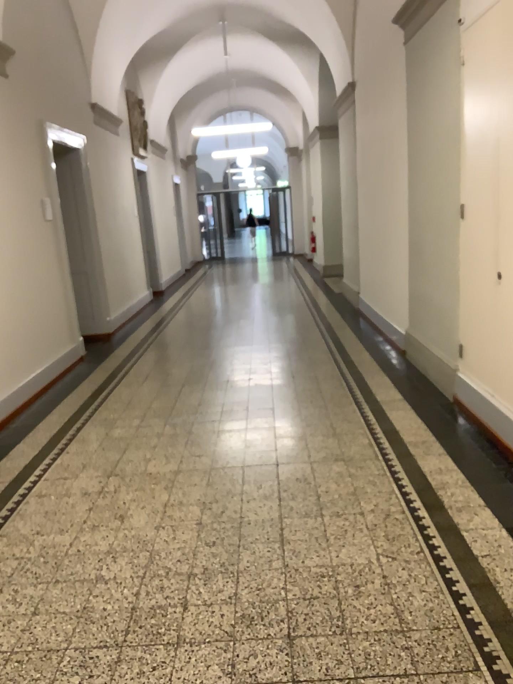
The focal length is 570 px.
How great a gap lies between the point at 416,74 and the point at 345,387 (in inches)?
99.9

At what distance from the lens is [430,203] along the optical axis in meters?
4.53

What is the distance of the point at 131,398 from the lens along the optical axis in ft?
15.9

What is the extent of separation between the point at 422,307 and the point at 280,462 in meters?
2.23

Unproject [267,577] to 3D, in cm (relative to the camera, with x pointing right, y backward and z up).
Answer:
(4, -237, -98)

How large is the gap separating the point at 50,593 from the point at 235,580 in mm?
765

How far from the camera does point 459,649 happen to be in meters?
1.93

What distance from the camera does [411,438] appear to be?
364 centimetres

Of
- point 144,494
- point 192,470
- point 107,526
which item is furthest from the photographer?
point 192,470

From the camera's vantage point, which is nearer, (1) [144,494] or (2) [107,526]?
(2) [107,526]

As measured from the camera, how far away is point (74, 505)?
10.1ft

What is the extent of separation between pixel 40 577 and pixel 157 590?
1.82 feet

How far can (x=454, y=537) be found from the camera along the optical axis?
8.38ft

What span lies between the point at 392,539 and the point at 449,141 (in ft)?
9.22

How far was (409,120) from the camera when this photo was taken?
4.81 metres

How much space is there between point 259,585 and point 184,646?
41 cm

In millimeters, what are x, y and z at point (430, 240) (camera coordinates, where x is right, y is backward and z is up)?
(1394, -4621, 804)

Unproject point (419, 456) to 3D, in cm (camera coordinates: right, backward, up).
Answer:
(95, -336, -69)

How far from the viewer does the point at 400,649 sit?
195 cm

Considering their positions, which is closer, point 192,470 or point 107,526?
point 107,526

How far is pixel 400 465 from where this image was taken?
10.8 feet

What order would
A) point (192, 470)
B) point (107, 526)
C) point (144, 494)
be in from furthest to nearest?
1. point (192, 470)
2. point (144, 494)
3. point (107, 526)
